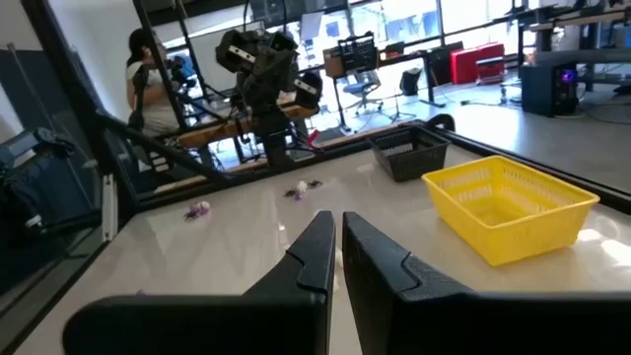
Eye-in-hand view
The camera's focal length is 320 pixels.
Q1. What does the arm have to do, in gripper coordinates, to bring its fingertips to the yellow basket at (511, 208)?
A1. Right 0.228 m / down 0.115 m / forward 0.250 m.

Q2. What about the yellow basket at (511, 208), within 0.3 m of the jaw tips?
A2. No.

